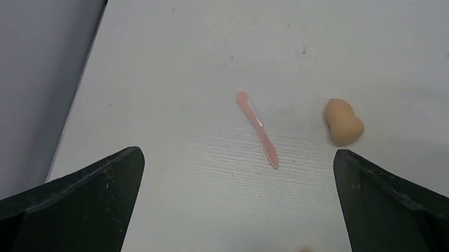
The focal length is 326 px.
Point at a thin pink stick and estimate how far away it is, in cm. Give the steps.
Position in the image: (258, 129)
Endpoints: (239, 92), (277, 168)
Size in the image = sqrt((277 - 239)^2 + (168 - 92)^2) = 85 px
Real size ≈ 10.6 cm
Distance = focal length * real size / size in the image = 326 * 10.6 / 85 = 40.7 cm
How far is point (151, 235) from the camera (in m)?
0.370
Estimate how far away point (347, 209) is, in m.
0.132
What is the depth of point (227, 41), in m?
0.436
